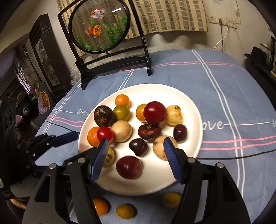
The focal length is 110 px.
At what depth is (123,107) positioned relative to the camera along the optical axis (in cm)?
22.9

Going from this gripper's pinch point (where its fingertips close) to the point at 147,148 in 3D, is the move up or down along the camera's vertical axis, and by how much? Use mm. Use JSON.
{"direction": "down", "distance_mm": 24}

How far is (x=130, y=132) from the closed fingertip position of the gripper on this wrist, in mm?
74

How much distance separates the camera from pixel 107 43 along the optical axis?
37.5 cm

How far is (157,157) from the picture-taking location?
16.7 cm

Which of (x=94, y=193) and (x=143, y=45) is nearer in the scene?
(x=94, y=193)

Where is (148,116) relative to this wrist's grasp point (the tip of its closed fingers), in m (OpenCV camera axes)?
(0.018, -0.030, 0.044)

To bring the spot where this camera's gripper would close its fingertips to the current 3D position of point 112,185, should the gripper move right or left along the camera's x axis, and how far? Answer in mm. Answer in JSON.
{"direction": "left", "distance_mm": 39}

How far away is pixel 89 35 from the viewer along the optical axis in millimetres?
341

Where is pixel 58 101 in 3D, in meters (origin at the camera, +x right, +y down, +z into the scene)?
(-1.481, -0.212, 1.597)

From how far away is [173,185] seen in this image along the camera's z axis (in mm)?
129

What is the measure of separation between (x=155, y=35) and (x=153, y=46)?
0.414 feet

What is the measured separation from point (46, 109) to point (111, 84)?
73.77 inches

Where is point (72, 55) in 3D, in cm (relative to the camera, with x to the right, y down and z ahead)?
(-89.8, -80.4, 113.6)

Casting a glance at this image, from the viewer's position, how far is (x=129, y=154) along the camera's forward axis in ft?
0.62

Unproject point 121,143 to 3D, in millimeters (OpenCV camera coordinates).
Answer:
(-31, 63, 208)

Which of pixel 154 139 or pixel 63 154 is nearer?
pixel 154 139

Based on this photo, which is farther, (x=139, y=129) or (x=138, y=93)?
(x=138, y=93)

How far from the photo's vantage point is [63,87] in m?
1.32

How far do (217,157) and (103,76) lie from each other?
1.742 ft

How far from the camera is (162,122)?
0.576ft

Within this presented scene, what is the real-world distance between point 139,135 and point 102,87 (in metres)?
0.29

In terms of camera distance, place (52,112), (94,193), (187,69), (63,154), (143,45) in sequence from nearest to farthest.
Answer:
(94,193) < (63,154) < (187,69) < (143,45) < (52,112)

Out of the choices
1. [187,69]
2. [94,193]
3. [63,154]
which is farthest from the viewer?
[187,69]

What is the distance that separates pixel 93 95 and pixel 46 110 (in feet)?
5.97

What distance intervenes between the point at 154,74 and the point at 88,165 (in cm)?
36.6

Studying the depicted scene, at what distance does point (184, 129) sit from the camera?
159mm
